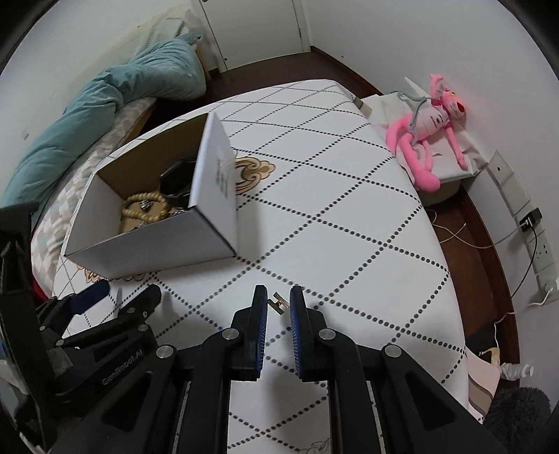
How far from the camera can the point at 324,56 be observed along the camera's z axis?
1356mm

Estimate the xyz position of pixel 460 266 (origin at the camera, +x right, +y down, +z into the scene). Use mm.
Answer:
(583, 92, 500)

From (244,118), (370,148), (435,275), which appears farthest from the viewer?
(244,118)

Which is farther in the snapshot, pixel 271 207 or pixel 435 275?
pixel 271 207

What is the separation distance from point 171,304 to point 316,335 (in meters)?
0.15

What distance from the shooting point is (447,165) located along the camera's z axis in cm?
45.1

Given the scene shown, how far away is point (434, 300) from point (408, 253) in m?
0.04

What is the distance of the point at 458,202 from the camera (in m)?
0.57

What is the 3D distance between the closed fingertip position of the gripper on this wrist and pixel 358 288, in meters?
0.06

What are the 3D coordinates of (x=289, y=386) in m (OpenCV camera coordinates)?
(0.008, 0.103, 0.123)

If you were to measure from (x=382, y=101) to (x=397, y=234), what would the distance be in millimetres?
700

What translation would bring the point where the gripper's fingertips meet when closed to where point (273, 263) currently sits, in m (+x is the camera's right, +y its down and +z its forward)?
(-0.005, -0.016, 0.039)

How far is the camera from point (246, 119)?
0.903 ft

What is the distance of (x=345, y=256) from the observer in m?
0.16

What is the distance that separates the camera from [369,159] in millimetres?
196

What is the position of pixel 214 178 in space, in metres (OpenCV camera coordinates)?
(-0.047, -0.043, 0.150)

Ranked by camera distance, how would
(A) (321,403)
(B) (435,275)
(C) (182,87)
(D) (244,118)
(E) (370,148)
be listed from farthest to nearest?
(C) (182,87)
(D) (244,118)
(E) (370,148)
(B) (435,275)
(A) (321,403)

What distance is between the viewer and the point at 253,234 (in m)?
0.18

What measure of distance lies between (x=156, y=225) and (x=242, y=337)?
0.307ft

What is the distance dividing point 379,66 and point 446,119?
1.924ft

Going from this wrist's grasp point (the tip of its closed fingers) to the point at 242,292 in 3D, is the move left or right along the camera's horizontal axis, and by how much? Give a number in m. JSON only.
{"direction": "left", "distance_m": 0.029}

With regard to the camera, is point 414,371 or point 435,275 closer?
point 414,371

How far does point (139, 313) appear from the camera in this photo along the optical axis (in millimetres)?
127

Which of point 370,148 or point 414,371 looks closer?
point 414,371

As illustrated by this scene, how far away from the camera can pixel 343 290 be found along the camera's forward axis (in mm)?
147

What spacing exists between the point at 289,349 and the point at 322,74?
1681mm

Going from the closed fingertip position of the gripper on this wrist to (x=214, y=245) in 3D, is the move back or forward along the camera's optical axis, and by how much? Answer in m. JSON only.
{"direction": "forward", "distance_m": 0.027}
